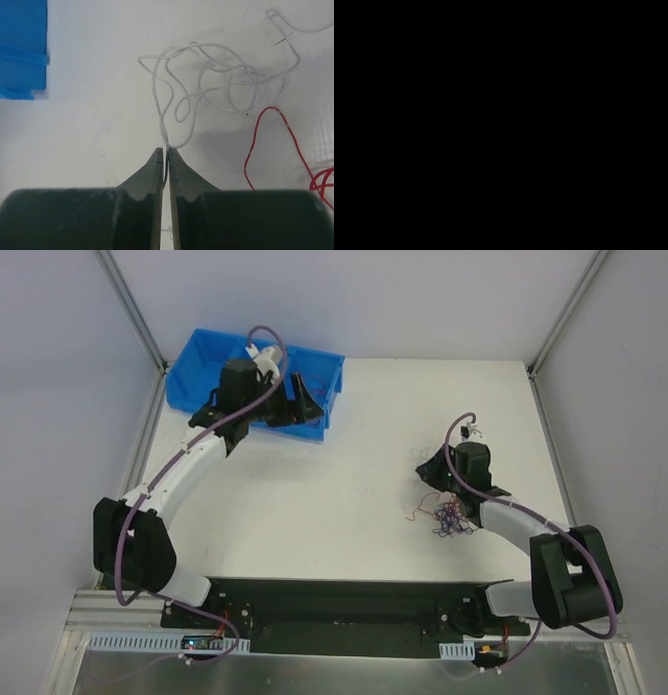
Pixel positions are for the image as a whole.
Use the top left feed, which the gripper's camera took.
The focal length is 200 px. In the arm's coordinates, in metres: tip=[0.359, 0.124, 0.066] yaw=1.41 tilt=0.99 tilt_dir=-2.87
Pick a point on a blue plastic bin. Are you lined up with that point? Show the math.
Blue plastic bin: at (21, 47)
Spot straight below the gripper: (197, 145)
Gap right in the image ≈ -0.253 m
Gap up in the image ≈ 0.132 m
Image right, in the arm's axes = (cos(yaw), sin(yaw)) = (cos(1.41), sin(1.41)) = (0.160, 0.987)
Image up, in the arm's axes = (-sin(yaw), cos(yaw)) = (-0.987, 0.160)
Move = gap right · image right + gap up · image up = -0.253 · (0.160, 0.987) + 0.132 · (-0.987, 0.160) = (-0.171, -0.229) m
New position = tip + move = (0.359, 0.124) + (-0.171, -0.229) = (0.188, -0.105) m
Length of the move = √((-0.171)² + (-0.229)²) = 0.286 m
Lined up (within 0.02 m)? 0.286 ≥ 0.02, so no
